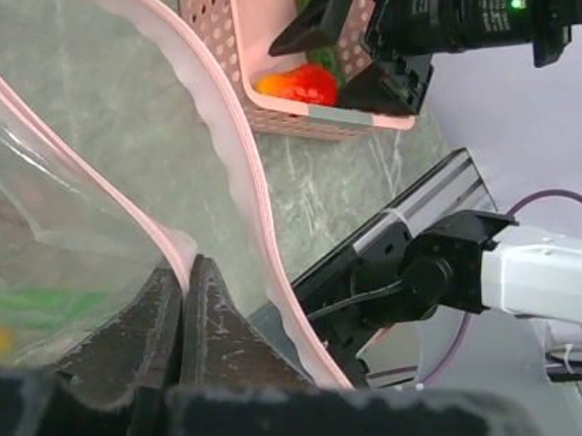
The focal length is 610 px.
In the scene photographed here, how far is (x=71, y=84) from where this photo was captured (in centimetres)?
44.3

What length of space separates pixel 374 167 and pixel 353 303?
17.2 centimetres

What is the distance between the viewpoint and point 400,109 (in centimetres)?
53.3

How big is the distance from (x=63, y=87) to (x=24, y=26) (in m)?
0.052

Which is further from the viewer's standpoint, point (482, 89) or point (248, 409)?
point (482, 89)

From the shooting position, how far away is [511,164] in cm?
78.1

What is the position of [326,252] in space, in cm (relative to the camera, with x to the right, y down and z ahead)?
(3.2, 3.3, 59.6)

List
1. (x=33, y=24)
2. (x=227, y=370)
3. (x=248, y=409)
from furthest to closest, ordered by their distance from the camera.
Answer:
(x=33, y=24) → (x=227, y=370) → (x=248, y=409)

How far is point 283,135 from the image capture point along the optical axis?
0.589 m

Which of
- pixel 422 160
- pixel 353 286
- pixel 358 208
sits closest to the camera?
pixel 353 286

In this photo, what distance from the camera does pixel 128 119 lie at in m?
0.473

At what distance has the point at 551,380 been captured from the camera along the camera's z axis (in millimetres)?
821

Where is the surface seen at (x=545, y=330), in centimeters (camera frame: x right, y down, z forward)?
(32.7, 14.5, 83.8)

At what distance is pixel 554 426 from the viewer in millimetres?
799

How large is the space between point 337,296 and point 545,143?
342 millimetres

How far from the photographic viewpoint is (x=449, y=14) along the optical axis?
439 millimetres

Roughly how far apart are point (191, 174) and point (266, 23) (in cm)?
19.7

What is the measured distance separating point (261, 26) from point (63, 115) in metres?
0.243

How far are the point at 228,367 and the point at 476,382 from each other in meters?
0.680

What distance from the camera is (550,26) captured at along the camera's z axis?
1.330ft

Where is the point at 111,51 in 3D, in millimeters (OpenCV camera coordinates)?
(-145, -134, 475)

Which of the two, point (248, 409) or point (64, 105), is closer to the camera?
point (248, 409)

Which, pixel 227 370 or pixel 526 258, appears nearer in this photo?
pixel 227 370
